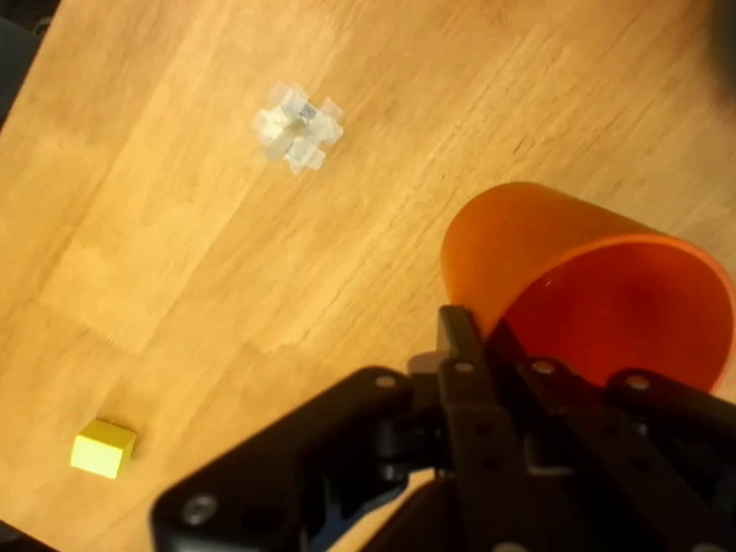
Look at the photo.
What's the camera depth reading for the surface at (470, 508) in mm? About 77 mm.
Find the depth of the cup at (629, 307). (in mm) About 197 mm.
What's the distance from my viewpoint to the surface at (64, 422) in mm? About 431 mm.
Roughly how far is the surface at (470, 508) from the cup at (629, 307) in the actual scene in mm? About 144 mm.
